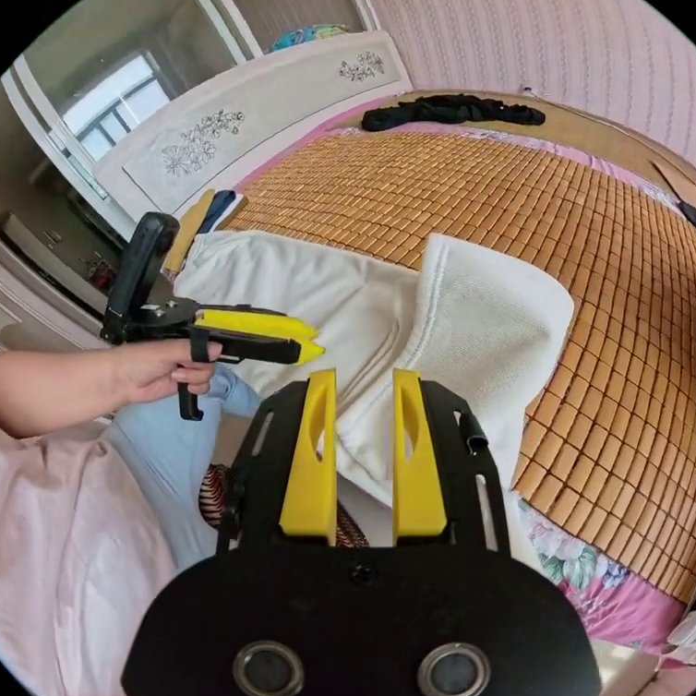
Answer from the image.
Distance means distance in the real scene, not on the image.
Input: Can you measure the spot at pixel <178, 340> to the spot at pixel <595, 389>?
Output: 45.6cm
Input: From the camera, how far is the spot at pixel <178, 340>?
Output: 18.4cm
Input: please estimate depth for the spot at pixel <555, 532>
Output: 17.9cm
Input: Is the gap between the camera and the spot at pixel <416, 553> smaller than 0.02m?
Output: no
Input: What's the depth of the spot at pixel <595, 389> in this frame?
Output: 23.0cm
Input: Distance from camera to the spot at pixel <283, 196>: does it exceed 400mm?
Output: yes
